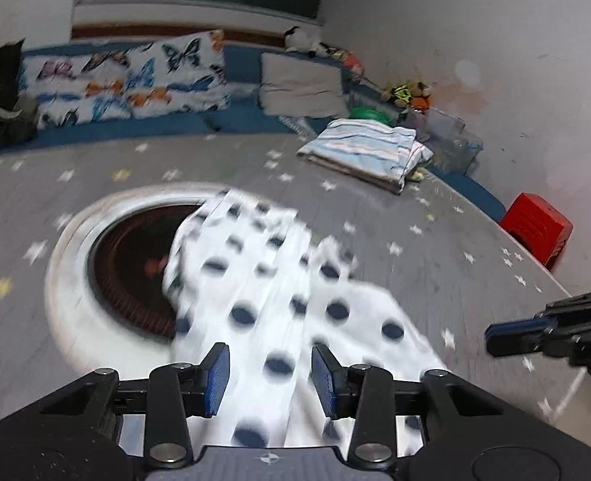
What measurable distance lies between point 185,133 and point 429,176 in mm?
1113

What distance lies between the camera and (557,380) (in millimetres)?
323

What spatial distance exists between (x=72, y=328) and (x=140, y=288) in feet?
0.254

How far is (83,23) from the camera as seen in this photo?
169.7cm

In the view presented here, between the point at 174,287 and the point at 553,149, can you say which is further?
the point at 553,149

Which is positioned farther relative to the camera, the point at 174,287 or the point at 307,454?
the point at 174,287

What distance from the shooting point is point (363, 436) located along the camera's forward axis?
2.49 inches

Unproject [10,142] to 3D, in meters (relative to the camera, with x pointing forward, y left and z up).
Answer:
(1.044, 1.140, 0.429)

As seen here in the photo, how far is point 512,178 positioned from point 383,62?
124.1cm

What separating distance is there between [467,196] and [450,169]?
0.840 feet

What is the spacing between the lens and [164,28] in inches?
76.41

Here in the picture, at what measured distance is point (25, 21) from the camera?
1.192 meters

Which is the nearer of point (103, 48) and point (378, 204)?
point (378, 204)

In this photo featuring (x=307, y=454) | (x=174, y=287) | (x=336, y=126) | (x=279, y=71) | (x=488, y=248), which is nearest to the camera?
(x=307, y=454)

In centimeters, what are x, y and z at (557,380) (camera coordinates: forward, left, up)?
(32.3, -33.2, -16.4)

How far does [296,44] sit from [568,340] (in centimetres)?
236.2

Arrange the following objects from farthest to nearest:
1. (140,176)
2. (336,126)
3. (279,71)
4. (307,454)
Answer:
(279,71), (336,126), (140,176), (307,454)

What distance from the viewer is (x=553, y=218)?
1.228 m

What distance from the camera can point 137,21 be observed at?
189.3cm

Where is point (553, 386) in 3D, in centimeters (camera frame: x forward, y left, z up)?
(31.3, -31.6, -16.6)

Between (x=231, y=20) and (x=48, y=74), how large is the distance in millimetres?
1453

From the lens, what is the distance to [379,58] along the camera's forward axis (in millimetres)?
2272

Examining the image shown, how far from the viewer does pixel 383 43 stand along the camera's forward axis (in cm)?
220.3
